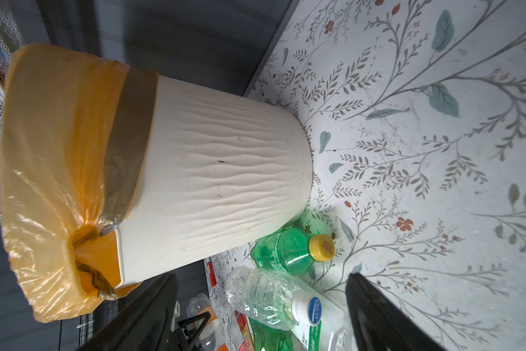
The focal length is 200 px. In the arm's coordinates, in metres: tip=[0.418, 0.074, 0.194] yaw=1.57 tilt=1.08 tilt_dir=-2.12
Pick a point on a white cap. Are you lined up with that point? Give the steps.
White cap: pixel (306, 309)
Going straight down, the gripper lands at: (415, 227)
Gap right in the image ≈ -0.076 m
Gap up in the image ≈ -0.089 m
Image right, in the arm's axes = (cos(yaw), sin(yaw)) = (cos(1.57), sin(1.57)) = (0.001, 1.000)
Image up, in the arm's axes = (-sin(yaw), cos(yaw)) = (-1.000, 0.001)
Move = gap right × image right + gap up × image up = -0.076 × (0.001, 1.000) + (-0.089) × (-1.000, 0.001) = (0.089, -0.076) m
New position = tip + move = (0.418, 0.074) + (0.089, -0.076) = (0.507, -0.002) m
Length of the move = √(0.089² + (-0.076)²) = 0.117 m
Lined up (within 0.02 m)? 0.117 ≥ 0.02, so no
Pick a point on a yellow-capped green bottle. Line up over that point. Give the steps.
Yellow-capped green bottle: pixel (288, 251)
Going straight down, the gripper lands at: (415, 227)
Gap right in the image ≈ -0.131 m
Gap up in the image ≈ -0.052 m
Image right, in the arm's axes = (cos(yaw), sin(yaw)) = (cos(1.57), sin(1.57)) = (0.001, 1.000)
Image up, in the arm's axes = (-sin(yaw), cos(yaw)) = (-1.000, 0.001)
Move = gap right × image right + gap up × image up = -0.131 × (0.001, 1.000) + (-0.052) × (-1.000, 0.001) = (0.052, -0.131) m
New position = tip + move = (0.418, 0.074) + (0.052, -0.131) = (0.470, -0.057) m
Length of the move = √(0.052² + (-0.131)²) = 0.141 m
Lined up to begin with (within 0.02 m)? 0.141 ≥ 0.02, so no
